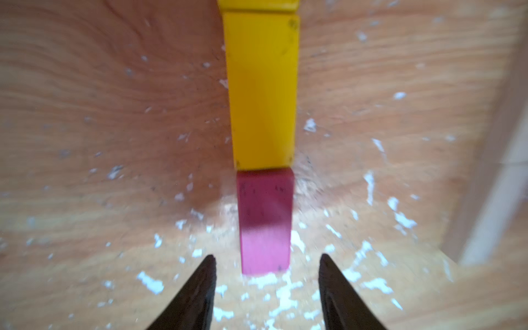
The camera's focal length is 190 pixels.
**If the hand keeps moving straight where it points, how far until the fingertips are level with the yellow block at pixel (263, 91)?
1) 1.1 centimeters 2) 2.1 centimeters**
2) 2.1 centimeters

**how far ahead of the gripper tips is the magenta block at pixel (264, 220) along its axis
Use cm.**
1.0 centimeters

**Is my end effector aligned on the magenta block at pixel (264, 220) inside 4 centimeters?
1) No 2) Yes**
2) Yes

